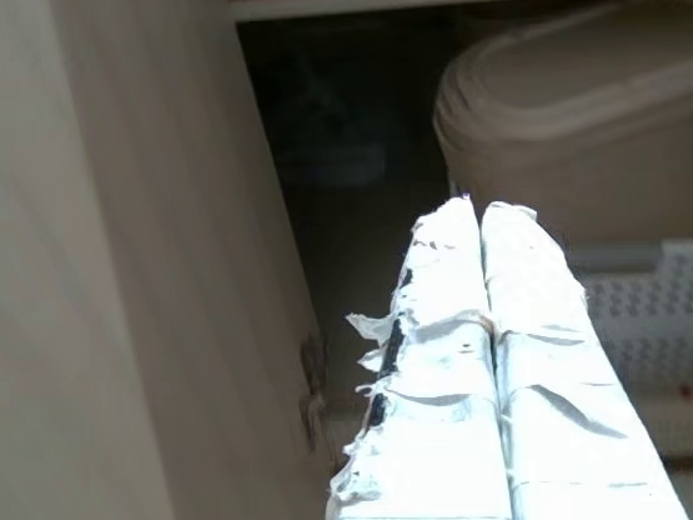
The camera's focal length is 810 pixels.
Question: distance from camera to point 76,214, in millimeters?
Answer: I'd estimate 350 mm.

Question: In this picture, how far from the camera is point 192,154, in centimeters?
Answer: Somewhere near 47.0 cm.

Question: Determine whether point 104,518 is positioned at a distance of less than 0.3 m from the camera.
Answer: Nope.

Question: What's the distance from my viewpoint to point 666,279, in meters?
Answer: I'd say 0.652 m.

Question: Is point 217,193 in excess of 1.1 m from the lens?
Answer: Nope.

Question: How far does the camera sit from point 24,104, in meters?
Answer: Roughly 0.315 m.

